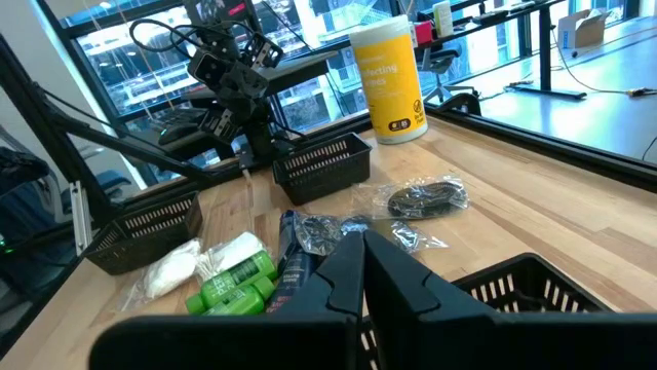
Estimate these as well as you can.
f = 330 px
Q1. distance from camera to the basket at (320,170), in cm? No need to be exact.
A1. From the lens, the basket at (320,170) is about 51 cm away.

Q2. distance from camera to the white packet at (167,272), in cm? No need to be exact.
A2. From the lens, the white packet at (167,272) is about 41 cm away.

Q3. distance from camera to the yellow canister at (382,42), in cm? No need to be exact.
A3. From the lens, the yellow canister at (382,42) is about 56 cm away.

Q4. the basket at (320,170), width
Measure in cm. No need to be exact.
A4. The basket at (320,170) is roughly 14 cm across.

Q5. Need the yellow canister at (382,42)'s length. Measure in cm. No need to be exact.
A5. A ruler laid along the yellow canister at (382,42) would read about 21 cm.

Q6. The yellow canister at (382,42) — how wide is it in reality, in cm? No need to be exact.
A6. A grasp on the yellow canister at (382,42) requires a jaw opening of about 10 cm.

